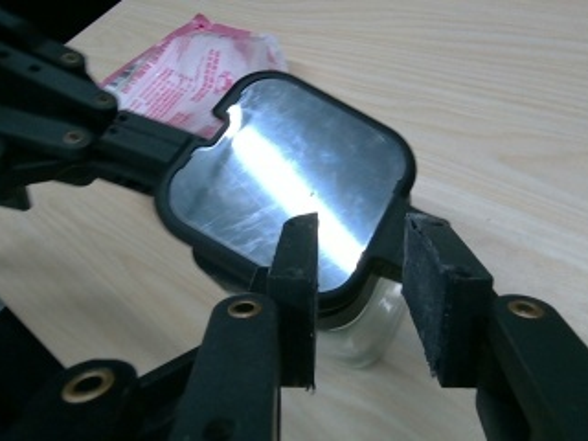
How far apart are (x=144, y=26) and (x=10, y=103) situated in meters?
0.368

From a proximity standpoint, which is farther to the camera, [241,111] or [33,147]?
[241,111]

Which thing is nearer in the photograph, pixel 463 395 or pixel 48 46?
pixel 48 46

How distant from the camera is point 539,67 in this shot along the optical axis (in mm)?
267

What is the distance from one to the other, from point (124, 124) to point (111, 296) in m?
0.157

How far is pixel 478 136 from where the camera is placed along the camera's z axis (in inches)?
9.80

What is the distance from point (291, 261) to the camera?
0.256 ft

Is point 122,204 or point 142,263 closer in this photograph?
point 142,263

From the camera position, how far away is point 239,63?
28.7 cm

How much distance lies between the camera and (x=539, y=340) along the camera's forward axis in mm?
58

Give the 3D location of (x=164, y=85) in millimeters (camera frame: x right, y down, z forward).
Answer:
(-101, -107, 324)

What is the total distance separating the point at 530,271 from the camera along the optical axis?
19.5 cm

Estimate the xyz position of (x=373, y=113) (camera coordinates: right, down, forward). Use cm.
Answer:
(5.9, -7.8, 28.7)

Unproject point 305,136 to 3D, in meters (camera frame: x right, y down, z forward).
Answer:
(0.005, -0.031, 0.151)

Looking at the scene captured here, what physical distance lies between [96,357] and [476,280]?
23.7cm

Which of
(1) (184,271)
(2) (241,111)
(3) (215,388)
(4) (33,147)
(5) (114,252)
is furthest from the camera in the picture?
(5) (114,252)

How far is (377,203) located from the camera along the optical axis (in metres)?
0.139

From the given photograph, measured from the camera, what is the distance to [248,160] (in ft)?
0.485

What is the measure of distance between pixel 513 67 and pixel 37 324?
366 millimetres

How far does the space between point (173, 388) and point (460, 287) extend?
0.052 meters

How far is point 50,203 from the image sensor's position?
333 millimetres

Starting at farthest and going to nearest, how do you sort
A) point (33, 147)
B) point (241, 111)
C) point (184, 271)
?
point (184, 271) > point (241, 111) > point (33, 147)

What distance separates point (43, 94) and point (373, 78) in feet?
0.761
